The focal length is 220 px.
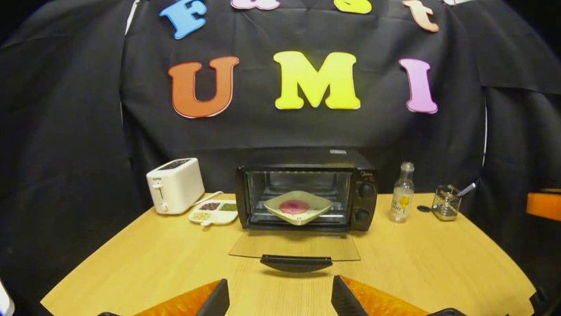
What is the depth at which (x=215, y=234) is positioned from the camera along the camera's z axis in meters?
0.493

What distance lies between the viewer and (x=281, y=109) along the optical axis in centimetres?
80.2

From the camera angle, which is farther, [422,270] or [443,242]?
[443,242]

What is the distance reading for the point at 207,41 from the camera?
2.517ft

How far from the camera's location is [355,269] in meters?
0.343

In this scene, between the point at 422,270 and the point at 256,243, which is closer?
the point at 422,270

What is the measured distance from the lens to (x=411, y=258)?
35.3 cm

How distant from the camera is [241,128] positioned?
81.3 cm

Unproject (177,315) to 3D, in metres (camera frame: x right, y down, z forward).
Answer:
(-0.055, 0.089, 0.074)

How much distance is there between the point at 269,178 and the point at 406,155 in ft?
1.839

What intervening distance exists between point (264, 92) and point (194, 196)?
49.5cm

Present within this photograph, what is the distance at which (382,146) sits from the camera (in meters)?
0.786

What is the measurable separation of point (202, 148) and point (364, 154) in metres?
0.626

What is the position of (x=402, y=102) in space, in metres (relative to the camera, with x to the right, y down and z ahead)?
(0.487, -0.275, 0.764)

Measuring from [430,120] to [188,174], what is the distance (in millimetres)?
961

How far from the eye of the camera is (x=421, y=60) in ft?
2.370
